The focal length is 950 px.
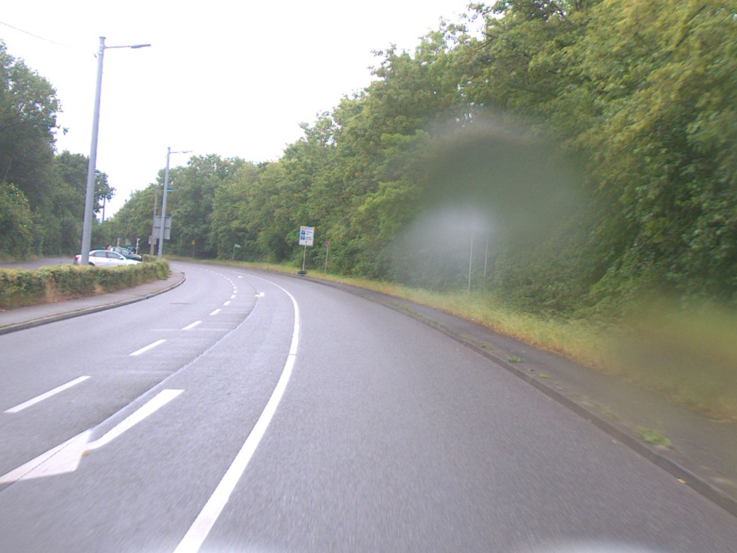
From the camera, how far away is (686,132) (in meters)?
14.1

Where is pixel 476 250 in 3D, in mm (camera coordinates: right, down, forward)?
(4423, -1021, 38697)

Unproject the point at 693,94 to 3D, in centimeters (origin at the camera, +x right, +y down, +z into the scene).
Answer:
(486, -258, 1399)

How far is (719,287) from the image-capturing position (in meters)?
16.0

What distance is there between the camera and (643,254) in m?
18.8

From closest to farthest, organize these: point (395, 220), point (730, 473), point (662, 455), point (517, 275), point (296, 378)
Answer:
1. point (730, 473)
2. point (662, 455)
3. point (296, 378)
4. point (517, 275)
5. point (395, 220)

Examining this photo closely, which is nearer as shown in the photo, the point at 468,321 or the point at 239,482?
the point at 239,482

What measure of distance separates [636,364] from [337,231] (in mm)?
62572

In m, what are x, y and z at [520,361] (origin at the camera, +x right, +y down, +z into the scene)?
(2.30, 1.24, 14.34)

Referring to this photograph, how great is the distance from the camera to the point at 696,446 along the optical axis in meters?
7.84

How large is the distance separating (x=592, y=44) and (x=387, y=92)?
114ft

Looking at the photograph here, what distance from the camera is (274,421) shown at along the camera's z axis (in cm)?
941

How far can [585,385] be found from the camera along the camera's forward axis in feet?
37.9

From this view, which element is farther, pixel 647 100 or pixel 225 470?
pixel 647 100

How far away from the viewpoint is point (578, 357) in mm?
15428

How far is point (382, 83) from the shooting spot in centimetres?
5264

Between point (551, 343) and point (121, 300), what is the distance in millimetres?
19797

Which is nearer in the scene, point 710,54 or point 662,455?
point 662,455

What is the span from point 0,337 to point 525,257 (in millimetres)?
14835

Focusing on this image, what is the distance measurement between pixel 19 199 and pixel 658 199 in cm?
6997

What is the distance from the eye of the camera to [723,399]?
979cm

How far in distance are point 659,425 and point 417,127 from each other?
1807 inches

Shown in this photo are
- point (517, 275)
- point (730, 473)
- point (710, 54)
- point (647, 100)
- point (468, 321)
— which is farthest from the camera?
point (517, 275)
